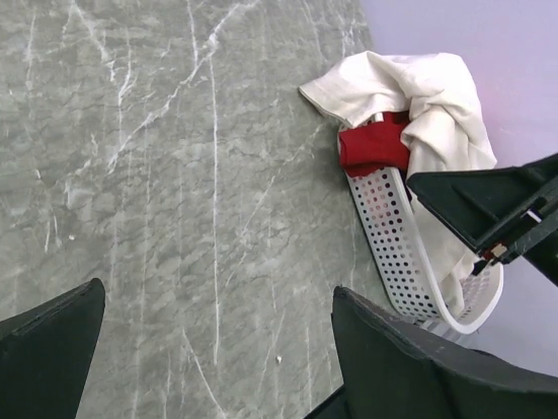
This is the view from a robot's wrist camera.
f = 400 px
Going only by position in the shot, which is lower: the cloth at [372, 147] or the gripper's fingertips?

the gripper's fingertips

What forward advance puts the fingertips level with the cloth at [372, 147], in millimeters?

roughly 292 mm

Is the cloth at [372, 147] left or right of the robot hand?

right

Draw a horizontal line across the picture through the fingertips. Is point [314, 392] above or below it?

below

